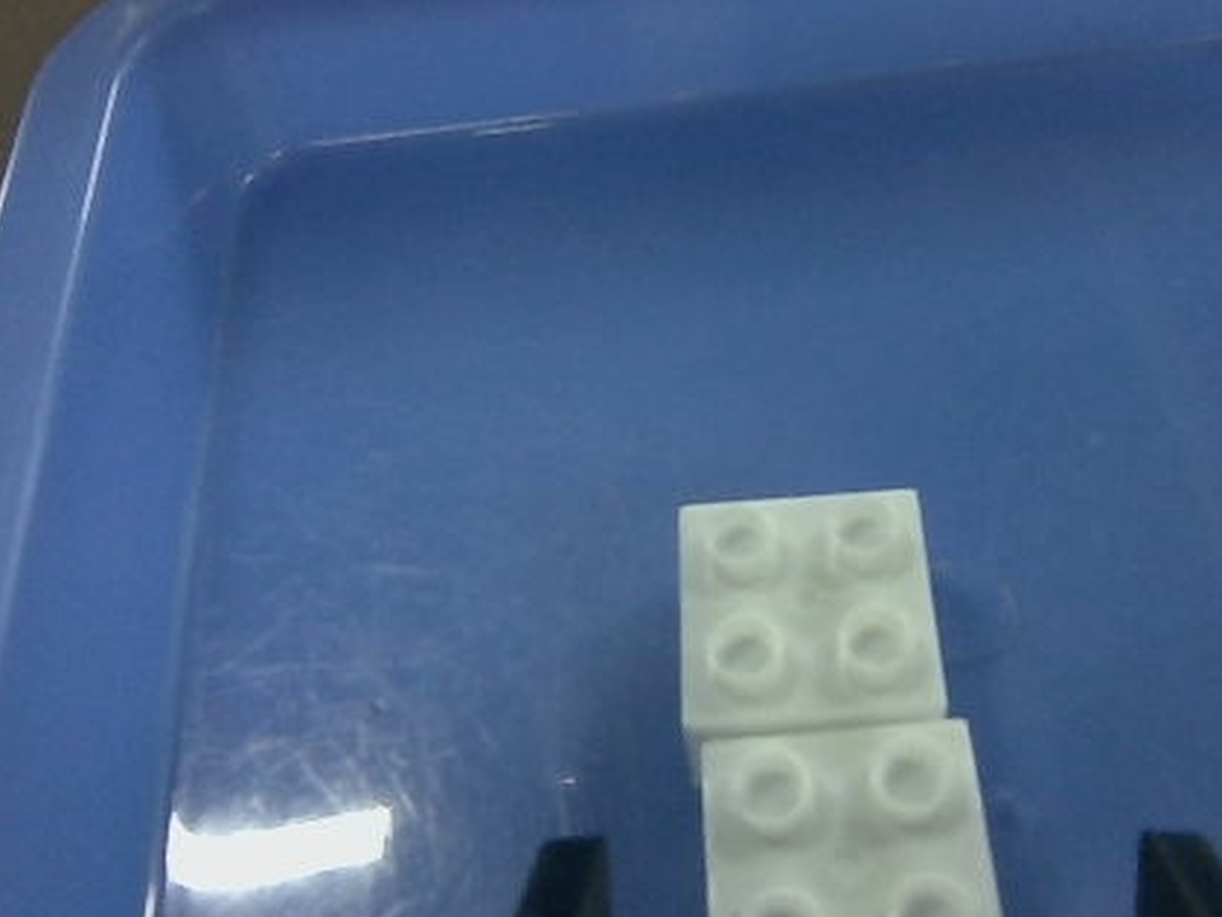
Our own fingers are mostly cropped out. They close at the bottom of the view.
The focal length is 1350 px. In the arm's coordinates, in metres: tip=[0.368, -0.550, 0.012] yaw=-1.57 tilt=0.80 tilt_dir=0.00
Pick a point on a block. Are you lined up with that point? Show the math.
Block: at (853, 889)
Spot straight below the gripper: (870, 903)
Gap right in the picture ≈ -0.003 m
Gap up in the picture ≈ -0.003 m
Picture right, in the arm's axes = (cos(yaw), sin(yaw)) = (cos(-1.57), sin(-1.57)) = (0.001, -1.000)
Picture up, in the arm's axes = (-sin(yaw), cos(yaw)) = (1.000, 0.001)
Move = gap right × picture right + gap up × picture up = -0.003 × (0.001, -1.000) + (-0.003) × (1.000, 0.001) = (-0.003, 0.003) m
New position = tip + move = (0.368, -0.550) + (-0.003, 0.003) = (0.365, -0.547) m
Length of the move = √((-0.003)² + 0.003²) = 0.004 m
Lined up (within 0.02 m)? 0.004 < 0.02, so yes
